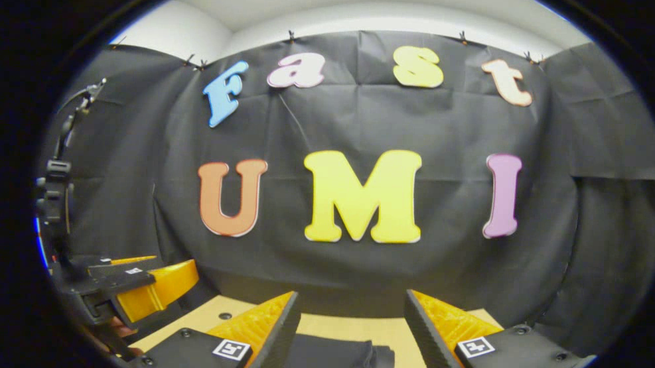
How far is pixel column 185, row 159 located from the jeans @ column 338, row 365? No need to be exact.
39 inches
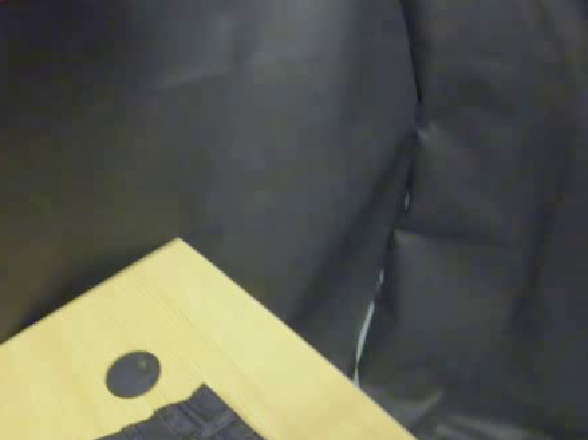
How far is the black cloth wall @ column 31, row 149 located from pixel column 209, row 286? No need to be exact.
9 inches
